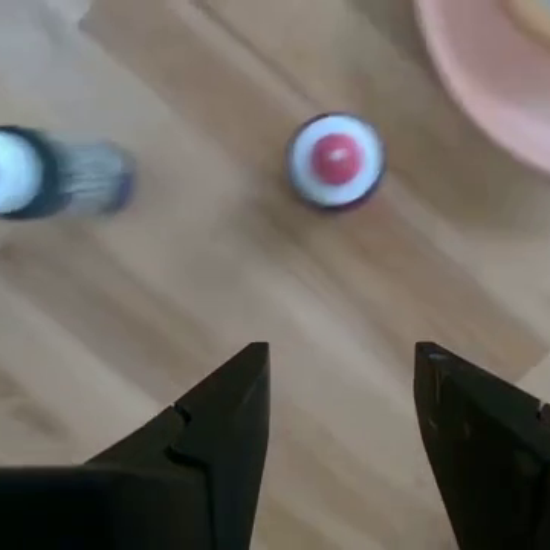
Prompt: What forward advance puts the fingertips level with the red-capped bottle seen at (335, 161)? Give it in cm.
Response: 5.2 cm

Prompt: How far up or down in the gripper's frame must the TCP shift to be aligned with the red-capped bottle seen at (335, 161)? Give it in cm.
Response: up 3.6 cm

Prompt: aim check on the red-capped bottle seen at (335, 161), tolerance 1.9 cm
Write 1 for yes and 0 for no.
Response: 0

